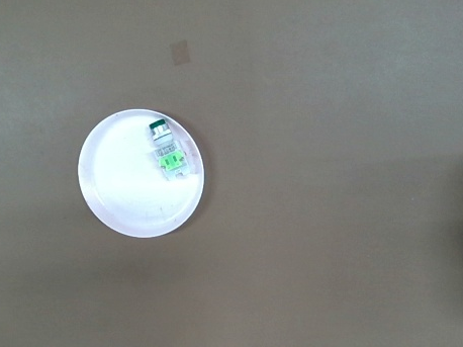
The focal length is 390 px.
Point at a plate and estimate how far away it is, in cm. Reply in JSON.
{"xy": [128, 193], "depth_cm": 58.6}
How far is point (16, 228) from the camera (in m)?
0.624
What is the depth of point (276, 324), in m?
0.607
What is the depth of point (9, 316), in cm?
66.4
